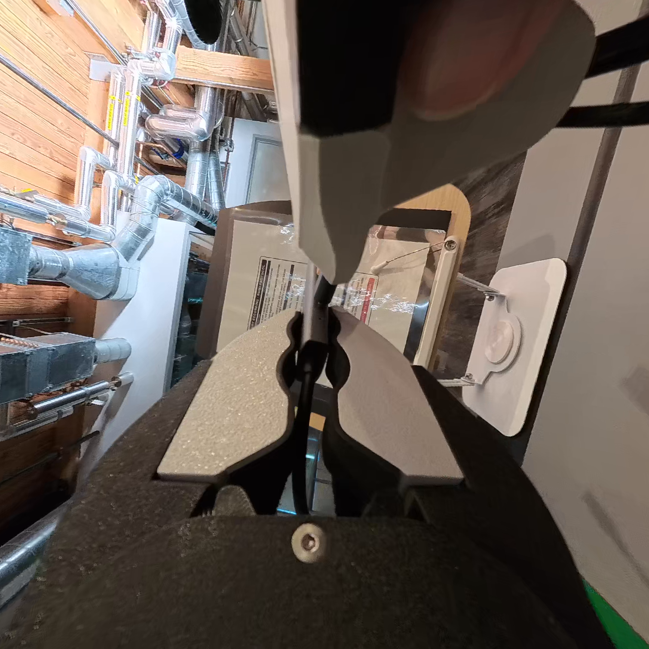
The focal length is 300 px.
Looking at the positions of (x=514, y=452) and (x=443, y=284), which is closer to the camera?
(x=443, y=284)

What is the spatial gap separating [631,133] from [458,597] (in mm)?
450

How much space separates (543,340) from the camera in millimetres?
360

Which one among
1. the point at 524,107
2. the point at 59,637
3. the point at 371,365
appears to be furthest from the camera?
the point at 371,365

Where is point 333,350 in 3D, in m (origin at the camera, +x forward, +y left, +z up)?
(0.106, -0.003, -0.009)

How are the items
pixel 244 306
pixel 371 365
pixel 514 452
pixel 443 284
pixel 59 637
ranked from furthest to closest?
pixel 244 306, pixel 514 452, pixel 443 284, pixel 371 365, pixel 59 637

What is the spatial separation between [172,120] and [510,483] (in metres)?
3.70

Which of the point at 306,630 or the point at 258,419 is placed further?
the point at 258,419

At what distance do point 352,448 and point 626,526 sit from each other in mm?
304

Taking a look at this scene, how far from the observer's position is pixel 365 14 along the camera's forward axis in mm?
38

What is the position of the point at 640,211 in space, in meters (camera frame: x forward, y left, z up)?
(0.284, -0.282, 0.100)

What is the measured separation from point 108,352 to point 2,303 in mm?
786

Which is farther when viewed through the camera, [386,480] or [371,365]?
[371,365]

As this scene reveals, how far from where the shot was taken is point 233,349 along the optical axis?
3.86 inches

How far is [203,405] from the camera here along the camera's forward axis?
77mm

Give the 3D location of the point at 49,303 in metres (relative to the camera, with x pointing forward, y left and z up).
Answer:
(2.604, 2.460, 0.189)

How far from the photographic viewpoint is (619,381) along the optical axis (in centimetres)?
26.6

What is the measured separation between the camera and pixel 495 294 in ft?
1.50

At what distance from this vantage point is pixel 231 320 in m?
0.46

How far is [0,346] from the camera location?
1732 mm

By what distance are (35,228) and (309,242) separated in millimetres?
3334

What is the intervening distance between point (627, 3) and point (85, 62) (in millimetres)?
3733

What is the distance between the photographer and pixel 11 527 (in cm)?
248.5
